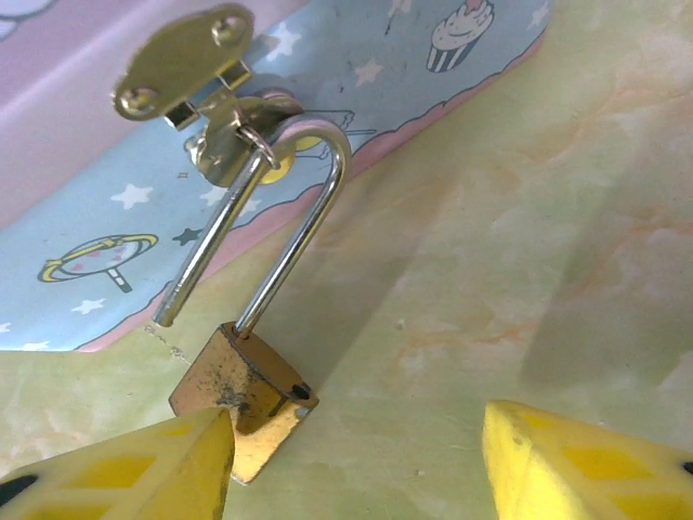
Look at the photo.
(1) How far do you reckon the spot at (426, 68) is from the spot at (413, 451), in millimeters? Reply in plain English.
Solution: The distance separating the spot at (426, 68) and the spot at (413, 451) is roughly 90mm.
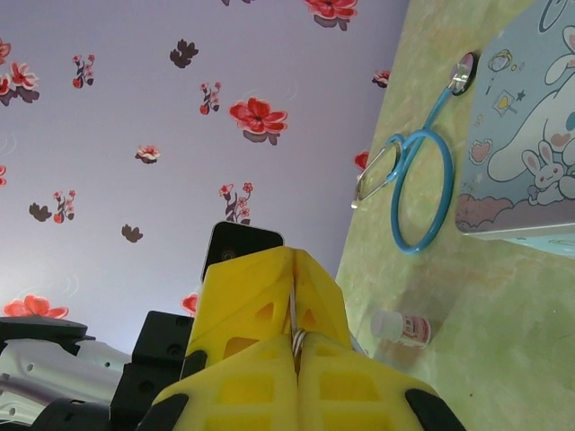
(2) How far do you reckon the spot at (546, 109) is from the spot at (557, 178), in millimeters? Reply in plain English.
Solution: The distance separating the spot at (546, 109) and the spot at (557, 178) is roughly 37mm.
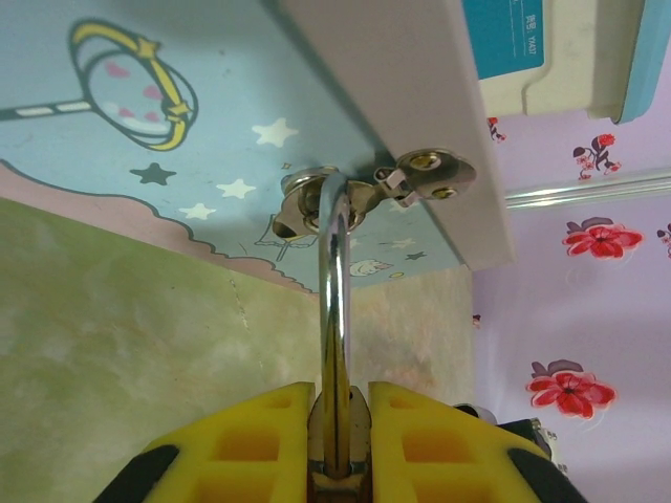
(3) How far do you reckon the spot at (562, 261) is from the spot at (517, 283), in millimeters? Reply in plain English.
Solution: The distance separating the spot at (562, 261) and the spot at (517, 283) is roughly 87mm.
